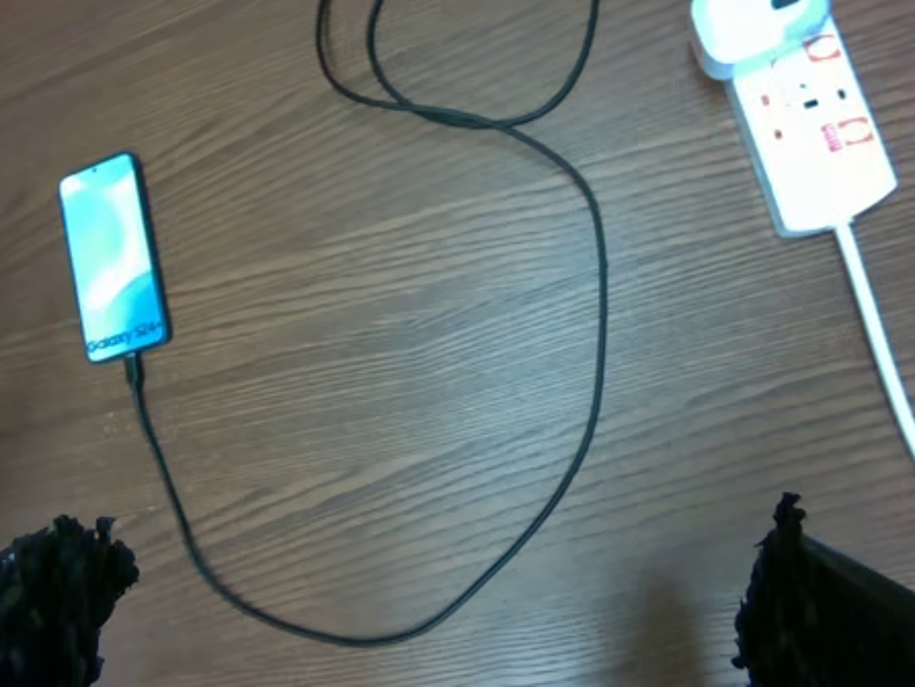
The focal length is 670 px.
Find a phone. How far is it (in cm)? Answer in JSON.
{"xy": [101, 191], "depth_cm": 52.9}
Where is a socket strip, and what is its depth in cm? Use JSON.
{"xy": [807, 124], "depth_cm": 38.5}
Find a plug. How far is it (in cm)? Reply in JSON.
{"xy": [762, 11], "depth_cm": 36.8}
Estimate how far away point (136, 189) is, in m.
0.522
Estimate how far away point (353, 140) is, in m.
0.487
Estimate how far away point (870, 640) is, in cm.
7.0
